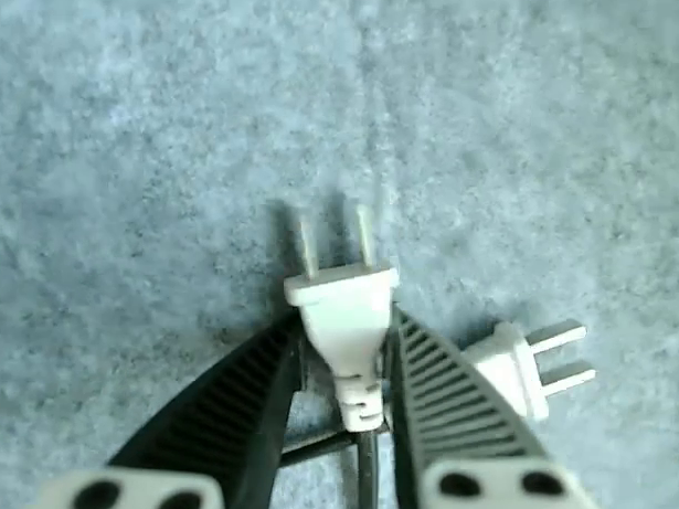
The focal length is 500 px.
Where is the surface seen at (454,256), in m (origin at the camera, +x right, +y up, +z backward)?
(0.026, 0.000, -0.111)

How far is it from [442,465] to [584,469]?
80mm

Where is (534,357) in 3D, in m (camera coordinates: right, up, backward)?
(0.048, -0.025, -0.123)

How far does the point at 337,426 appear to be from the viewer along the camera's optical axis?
0.12 metres

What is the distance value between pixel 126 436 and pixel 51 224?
0.164 ft

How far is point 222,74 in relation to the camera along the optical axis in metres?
0.09

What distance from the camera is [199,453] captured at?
0.272ft

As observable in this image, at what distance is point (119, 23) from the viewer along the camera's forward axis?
8.9 centimetres

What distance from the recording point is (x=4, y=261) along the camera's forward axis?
0.320ft

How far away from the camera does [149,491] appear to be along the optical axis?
0.07 meters

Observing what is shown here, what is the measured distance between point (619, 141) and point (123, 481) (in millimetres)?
115

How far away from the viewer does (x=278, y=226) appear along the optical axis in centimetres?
10.4

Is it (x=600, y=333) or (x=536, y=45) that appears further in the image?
(x=600, y=333)

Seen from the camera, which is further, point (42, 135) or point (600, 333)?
point (600, 333)

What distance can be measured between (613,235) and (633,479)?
0.07 metres

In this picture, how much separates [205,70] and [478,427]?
0.265 ft

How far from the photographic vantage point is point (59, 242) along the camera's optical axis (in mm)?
98

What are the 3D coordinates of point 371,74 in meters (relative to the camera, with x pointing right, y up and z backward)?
(0.006, 0.035, -0.098)

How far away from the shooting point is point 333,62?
9.6cm

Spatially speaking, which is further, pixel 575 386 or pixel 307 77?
pixel 575 386

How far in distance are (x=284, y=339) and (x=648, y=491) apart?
4.50 inches
